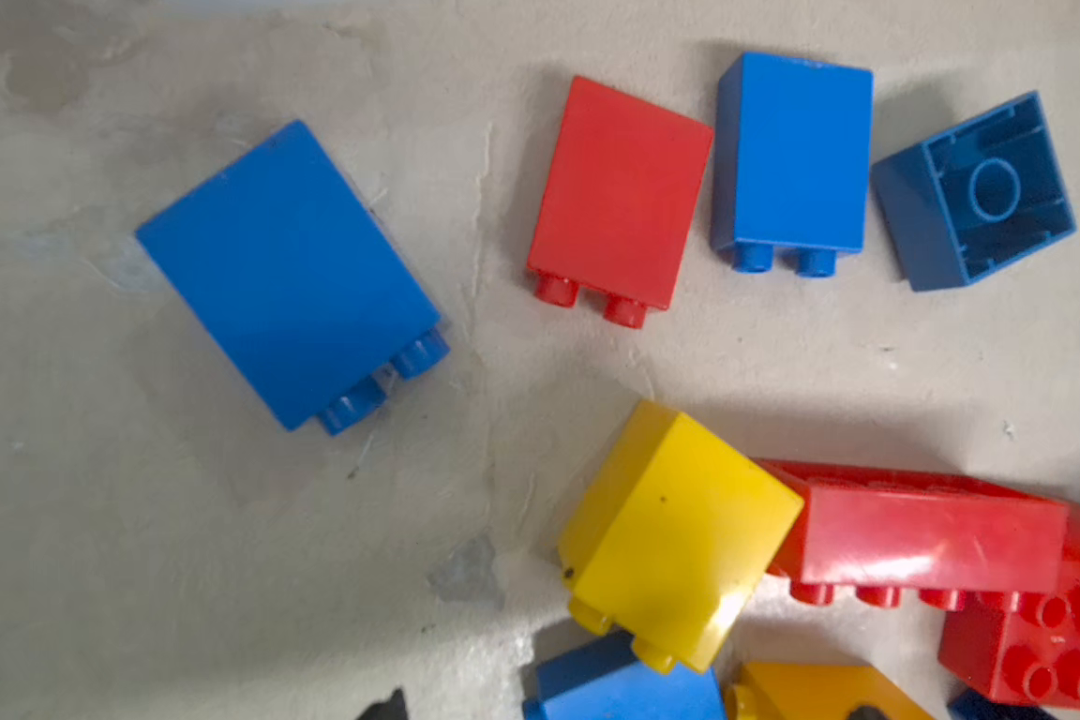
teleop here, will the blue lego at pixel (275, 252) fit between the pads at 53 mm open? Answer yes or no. Yes.
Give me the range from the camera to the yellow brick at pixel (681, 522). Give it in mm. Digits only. 123
